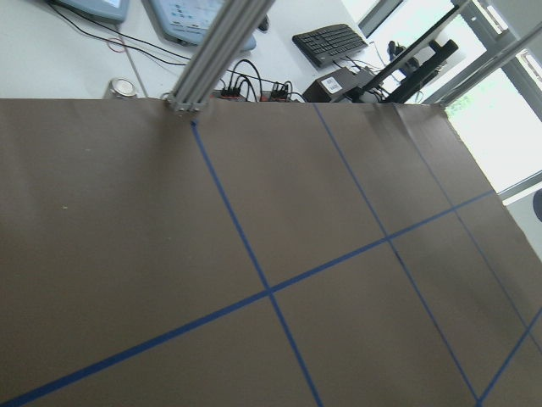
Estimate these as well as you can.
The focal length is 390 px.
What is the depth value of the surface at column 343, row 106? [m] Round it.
about 1.11 m
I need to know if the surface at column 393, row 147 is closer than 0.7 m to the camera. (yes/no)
no
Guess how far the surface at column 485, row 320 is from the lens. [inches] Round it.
about 39 in
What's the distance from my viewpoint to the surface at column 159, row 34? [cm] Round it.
about 97 cm
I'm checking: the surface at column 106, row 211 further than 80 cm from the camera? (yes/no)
no
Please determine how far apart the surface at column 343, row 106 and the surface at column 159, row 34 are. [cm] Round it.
about 52 cm
